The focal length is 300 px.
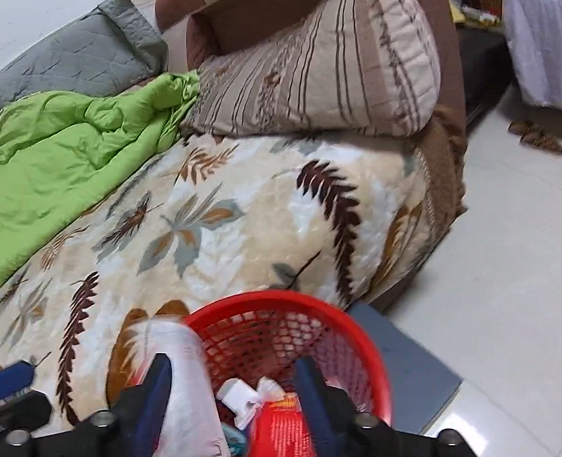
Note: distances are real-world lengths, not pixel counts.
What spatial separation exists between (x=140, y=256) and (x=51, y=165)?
584 mm

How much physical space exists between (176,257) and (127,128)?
525 mm

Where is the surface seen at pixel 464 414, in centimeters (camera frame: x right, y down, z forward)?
(39.1, 33.9, 43.7)

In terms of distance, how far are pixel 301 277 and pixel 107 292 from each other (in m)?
0.243

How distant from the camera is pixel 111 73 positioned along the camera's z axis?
0.823 meters

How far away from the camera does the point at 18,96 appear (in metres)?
0.637

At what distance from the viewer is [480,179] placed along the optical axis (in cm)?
95.1

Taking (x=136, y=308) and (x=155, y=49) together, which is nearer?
(x=136, y=308)

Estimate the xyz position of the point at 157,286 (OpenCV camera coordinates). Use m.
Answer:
(-0.138, 0.063, 0.313)

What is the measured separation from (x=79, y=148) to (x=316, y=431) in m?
0.895

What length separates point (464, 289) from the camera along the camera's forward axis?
66.0 centimetres

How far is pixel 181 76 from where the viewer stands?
2.246 ft

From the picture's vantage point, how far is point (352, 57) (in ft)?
1.224

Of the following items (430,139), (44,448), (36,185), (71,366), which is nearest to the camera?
(44,448)

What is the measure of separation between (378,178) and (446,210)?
0.671ft

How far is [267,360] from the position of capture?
0.291m

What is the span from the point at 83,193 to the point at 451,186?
80.0 cm

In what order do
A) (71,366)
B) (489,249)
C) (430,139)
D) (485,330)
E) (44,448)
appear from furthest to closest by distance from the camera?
(489,249) > (485,330) > (430,139) > (71,366) > (44,448)

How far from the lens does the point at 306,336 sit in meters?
0.256

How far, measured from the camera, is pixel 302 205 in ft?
1.161

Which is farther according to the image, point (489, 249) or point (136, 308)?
point (489, 249)

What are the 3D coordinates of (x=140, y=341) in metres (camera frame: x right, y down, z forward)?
(-0.142, 0.112, 0.265)
